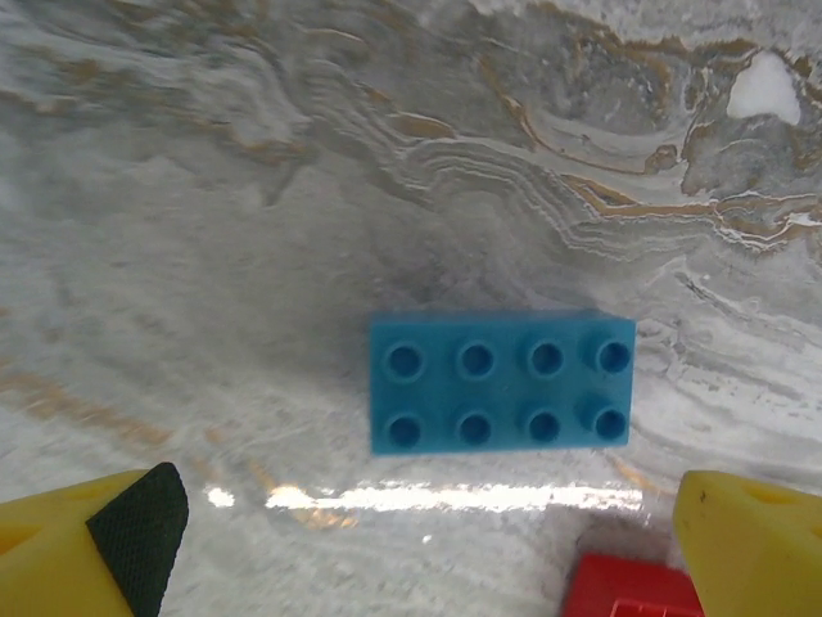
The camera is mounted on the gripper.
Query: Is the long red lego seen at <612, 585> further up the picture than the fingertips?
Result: No.
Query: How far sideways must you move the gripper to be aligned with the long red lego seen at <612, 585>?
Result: My estimate is 4.9 centimeters right.
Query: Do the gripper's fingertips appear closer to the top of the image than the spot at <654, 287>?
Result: No.
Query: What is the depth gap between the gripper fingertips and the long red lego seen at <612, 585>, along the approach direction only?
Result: Around 1.8 centimeters to go.
